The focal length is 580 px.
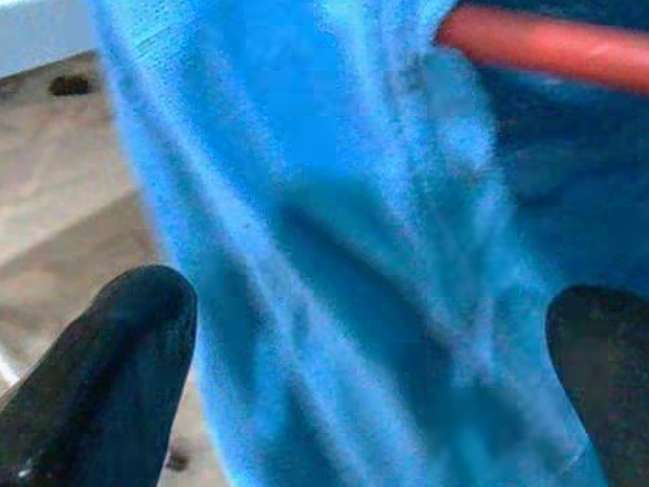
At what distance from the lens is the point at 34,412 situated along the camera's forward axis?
6.2cm

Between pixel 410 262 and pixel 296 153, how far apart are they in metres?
0.03

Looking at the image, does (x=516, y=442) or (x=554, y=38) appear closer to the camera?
(x=554, y=38)

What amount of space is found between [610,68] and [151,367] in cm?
7.9

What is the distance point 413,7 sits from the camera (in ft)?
0.29

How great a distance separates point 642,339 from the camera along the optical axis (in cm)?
7.5

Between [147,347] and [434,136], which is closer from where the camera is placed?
[147,347]

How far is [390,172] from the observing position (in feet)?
0.35

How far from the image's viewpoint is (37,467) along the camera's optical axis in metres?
0.06

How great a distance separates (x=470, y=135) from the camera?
0.10m

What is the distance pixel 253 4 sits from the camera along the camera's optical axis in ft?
0.35

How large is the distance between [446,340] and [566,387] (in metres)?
0.03

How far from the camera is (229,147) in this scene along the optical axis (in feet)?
0.39

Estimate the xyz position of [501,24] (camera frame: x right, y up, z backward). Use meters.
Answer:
(0.027, 0.033, -0.088)

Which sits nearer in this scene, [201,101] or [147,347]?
[147,347]

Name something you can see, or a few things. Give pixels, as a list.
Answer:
- hanger bar [605, 54]

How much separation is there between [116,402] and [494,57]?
0.07m

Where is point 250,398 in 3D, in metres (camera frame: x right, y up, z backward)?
(-0.018, -0.038, -0.139)
